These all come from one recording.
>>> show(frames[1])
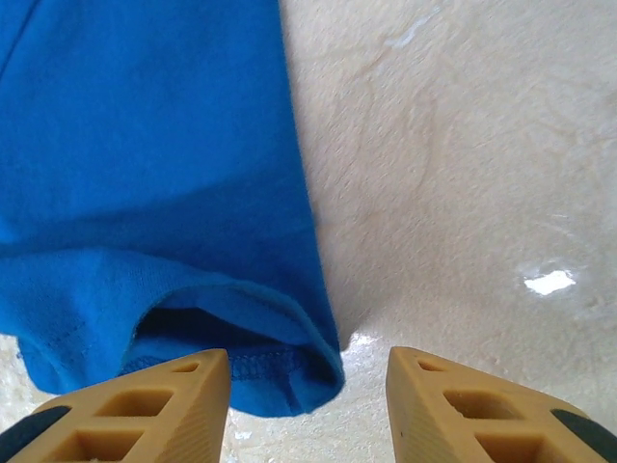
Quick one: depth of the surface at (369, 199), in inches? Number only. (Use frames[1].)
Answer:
4.4
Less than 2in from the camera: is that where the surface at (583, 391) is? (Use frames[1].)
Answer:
nope
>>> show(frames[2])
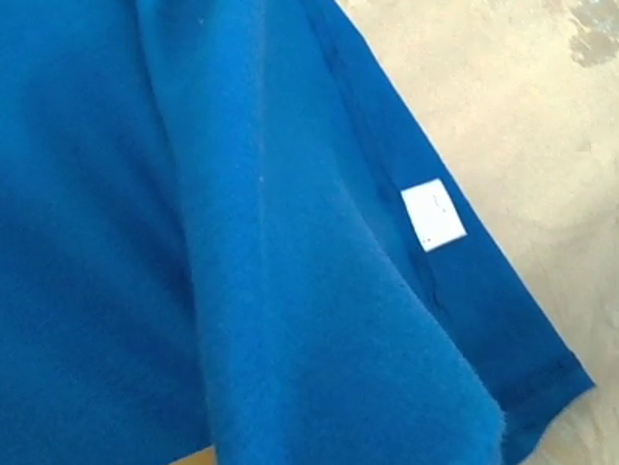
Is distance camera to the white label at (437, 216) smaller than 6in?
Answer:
nope
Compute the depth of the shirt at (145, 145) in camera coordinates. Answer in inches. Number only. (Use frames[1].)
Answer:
4.8
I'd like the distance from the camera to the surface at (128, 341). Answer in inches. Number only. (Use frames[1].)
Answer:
4.5
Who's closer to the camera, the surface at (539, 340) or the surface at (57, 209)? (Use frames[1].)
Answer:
surface at (539, 340)
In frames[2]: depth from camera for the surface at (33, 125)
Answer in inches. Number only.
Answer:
10.3
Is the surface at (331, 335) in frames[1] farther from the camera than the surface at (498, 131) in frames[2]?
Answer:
nope
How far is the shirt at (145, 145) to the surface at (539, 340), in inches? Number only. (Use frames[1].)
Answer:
5.2
